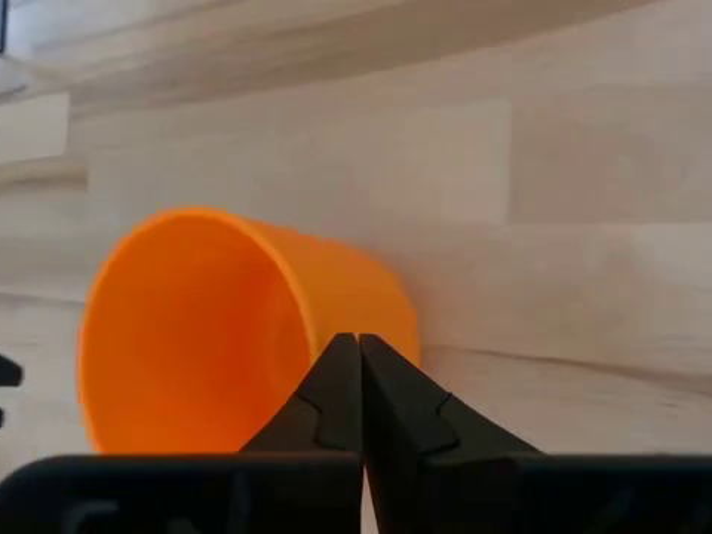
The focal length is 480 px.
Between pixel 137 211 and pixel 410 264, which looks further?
pixel 137 211

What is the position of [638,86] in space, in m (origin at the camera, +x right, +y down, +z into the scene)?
(0.093, -0.059, 0.167)

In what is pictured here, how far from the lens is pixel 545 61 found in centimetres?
17.9

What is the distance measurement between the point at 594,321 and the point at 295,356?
4.53 inches

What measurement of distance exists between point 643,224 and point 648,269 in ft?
0.048

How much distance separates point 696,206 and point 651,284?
1.05 inches

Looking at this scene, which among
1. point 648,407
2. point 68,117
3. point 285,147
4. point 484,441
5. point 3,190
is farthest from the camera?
point 3,190

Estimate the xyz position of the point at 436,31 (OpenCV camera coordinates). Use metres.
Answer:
(0.032, -0.094, 0.197)

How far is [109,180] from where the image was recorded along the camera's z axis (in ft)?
0.911

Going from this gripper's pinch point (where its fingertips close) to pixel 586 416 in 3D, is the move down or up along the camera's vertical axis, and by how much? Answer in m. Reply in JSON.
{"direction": "down", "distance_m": 0.030}

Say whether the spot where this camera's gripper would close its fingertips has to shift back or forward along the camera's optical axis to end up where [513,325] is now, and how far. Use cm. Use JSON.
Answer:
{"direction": "forward", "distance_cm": 6.9}

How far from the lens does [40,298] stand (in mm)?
300

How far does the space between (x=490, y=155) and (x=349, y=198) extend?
59mm

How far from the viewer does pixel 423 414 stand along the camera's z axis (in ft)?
0.231

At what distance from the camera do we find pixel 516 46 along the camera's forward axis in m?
0.184

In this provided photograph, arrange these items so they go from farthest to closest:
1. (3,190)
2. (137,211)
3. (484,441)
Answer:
(3,190) → (137,211) → (484,441)

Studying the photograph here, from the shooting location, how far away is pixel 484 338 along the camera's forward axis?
18.2 centimetres

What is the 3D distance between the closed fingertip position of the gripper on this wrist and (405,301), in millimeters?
84

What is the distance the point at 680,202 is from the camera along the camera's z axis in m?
0.160

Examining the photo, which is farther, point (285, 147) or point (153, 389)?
point (285, 147)

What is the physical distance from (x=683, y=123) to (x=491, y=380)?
10.4 cm

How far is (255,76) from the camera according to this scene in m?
0.235

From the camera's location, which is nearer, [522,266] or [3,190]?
[522,266]

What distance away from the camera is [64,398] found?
11.20 inches

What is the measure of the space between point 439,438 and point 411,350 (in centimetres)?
11.9

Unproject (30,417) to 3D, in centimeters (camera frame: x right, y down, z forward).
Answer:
(-21.3, 9.9, 29.9)

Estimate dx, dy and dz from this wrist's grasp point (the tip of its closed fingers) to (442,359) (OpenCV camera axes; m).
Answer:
(0.031, 0.016, 0.078)
